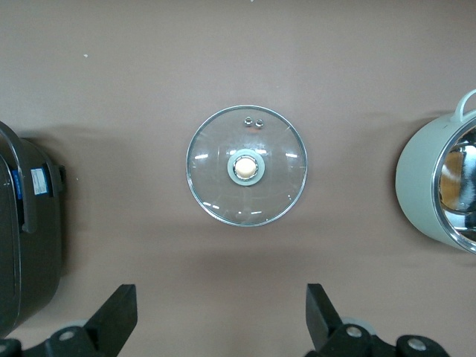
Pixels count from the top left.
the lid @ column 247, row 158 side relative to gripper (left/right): right
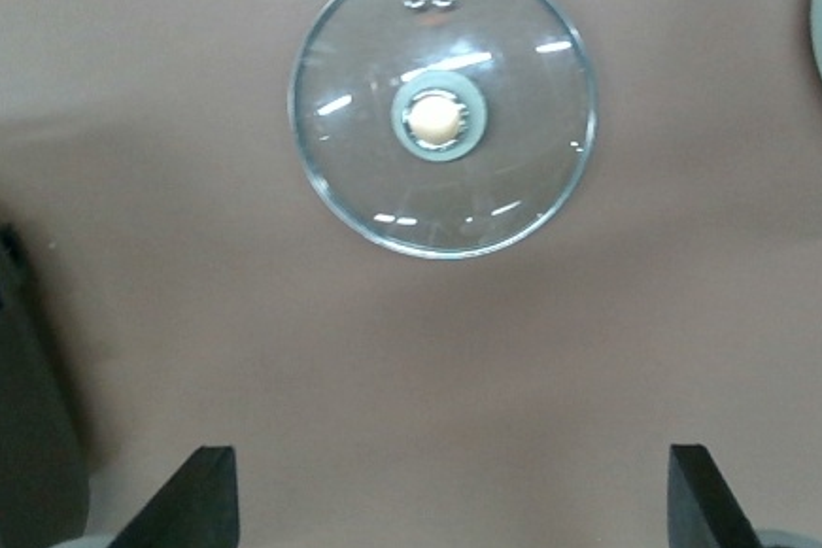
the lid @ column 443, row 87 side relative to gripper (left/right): left
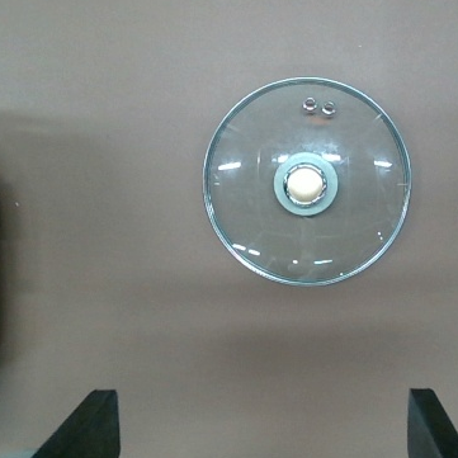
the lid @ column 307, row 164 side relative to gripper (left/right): right
